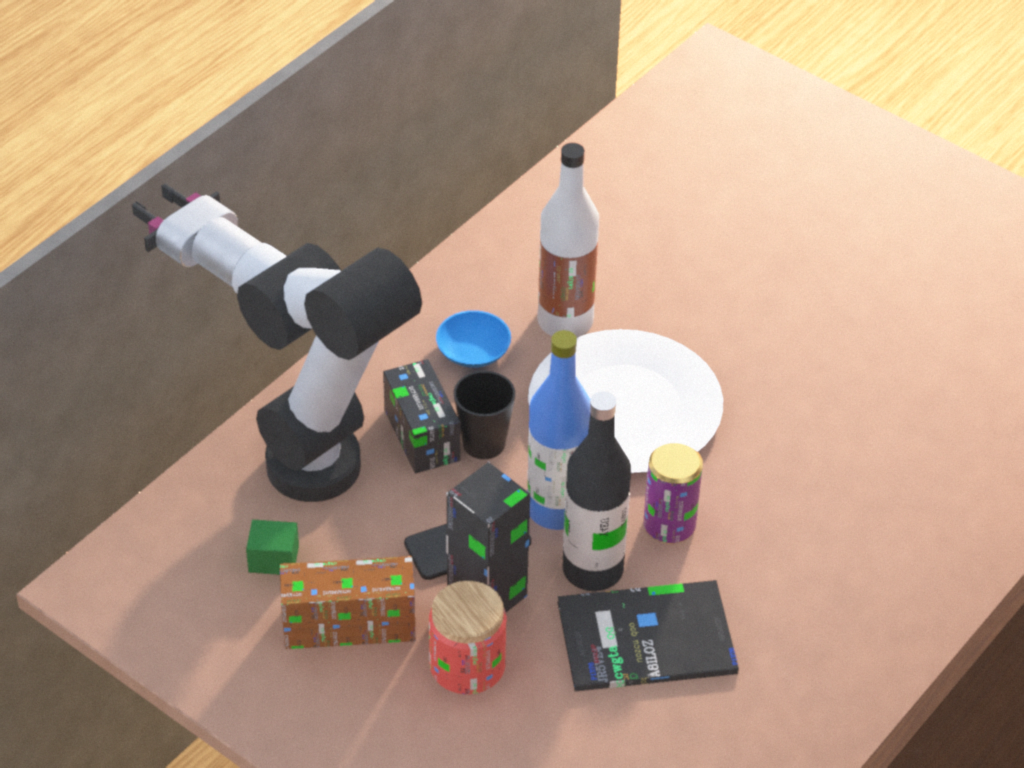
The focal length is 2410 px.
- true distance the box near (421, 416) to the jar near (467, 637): 0.38 metres.
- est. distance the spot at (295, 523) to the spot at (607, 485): 0.41 metres.
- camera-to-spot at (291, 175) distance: 3.29 metres.
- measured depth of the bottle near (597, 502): 2.81 metres.
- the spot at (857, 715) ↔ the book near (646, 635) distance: 0.27 metres.
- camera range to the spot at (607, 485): 2.79 metres.
